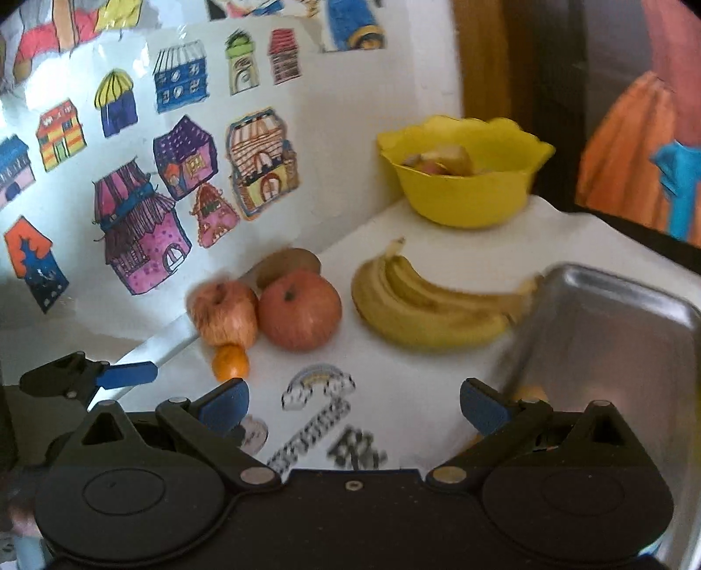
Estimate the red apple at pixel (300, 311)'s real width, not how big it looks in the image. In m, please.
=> Just about 0.069 metres.
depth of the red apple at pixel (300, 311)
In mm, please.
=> 255 millimetres, roughly.
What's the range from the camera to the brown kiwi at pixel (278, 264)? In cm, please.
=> I'd say 30.9 centimetres.
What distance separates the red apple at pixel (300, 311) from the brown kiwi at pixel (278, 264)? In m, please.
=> Straight line: 0.076 metres.
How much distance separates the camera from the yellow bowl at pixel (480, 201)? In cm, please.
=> Roughly 33.4 centimetres.
